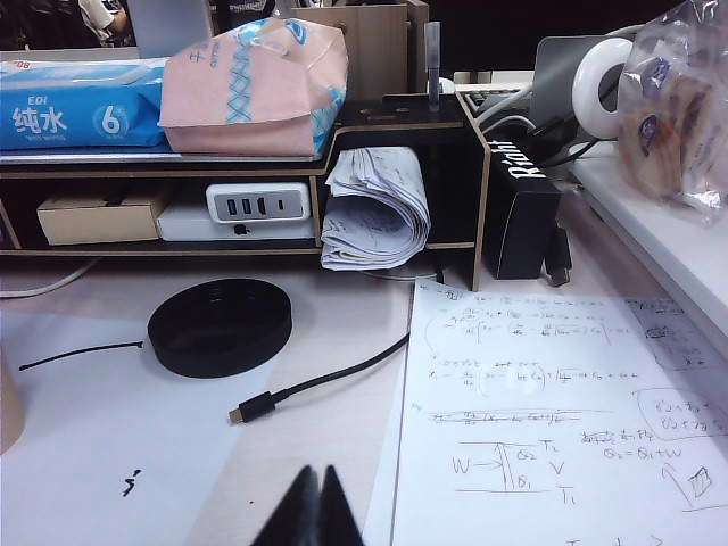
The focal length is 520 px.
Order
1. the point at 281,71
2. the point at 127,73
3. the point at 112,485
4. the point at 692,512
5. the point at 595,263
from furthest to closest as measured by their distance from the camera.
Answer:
1. the point at 595,263
2. the point at 127,73
3. the point at 281,71
4. the point at 112,485
5. the point at 692,512

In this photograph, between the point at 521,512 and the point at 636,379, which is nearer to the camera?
the point at 521,512

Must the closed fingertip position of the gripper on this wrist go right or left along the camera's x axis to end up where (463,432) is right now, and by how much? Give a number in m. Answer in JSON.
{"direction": "right", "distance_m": 0.062}

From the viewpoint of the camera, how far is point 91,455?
0.950 feet

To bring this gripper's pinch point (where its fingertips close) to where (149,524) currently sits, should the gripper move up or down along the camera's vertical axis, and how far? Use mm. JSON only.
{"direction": "down", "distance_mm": 86}

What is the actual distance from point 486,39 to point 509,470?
615mm

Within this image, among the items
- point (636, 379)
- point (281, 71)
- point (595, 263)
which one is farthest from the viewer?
point (595, 263)

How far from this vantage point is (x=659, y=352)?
353 mm

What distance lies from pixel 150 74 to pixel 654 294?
434 millimetres

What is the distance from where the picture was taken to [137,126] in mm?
379

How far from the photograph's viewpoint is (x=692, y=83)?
15.24 inches

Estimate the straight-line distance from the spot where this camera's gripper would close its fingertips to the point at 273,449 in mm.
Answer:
208

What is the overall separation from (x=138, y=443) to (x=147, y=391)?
0.043 m

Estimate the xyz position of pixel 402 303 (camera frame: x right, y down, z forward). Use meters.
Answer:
(0.025, 0.026, 0.414)

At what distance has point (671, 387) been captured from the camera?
0.323 meters

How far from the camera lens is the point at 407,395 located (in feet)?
1.057

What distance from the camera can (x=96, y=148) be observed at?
0.388 metres

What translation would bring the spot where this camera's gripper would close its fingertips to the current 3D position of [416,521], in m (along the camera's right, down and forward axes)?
(0.031, 0.082, 0.153)

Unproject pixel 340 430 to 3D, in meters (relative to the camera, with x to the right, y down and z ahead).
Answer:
(-0.017, 0.092, 0.301)

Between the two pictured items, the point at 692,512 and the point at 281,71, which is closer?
the point at 692,512

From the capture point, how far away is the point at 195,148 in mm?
368

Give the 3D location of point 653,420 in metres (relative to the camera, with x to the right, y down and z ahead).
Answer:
(0.163, 0.086, 0.300)

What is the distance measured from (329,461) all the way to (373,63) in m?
0.418

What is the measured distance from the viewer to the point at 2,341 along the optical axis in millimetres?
383

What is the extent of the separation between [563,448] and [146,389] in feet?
0.840

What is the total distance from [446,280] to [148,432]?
25.4cm

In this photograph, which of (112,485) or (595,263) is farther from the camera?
(595,263)
